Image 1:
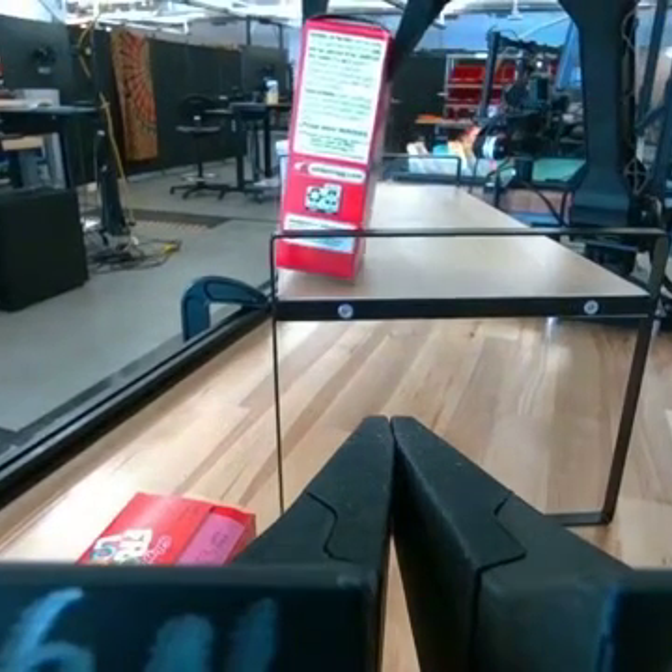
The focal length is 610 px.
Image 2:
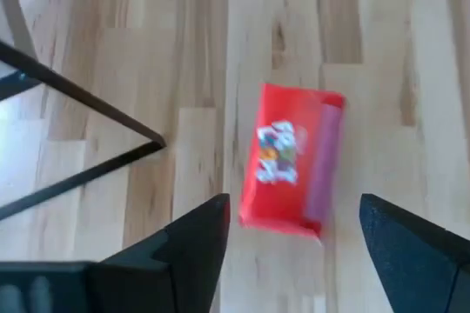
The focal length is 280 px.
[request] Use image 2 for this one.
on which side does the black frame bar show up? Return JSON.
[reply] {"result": "left"}
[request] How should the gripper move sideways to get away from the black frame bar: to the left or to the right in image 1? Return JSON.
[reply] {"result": "left"}
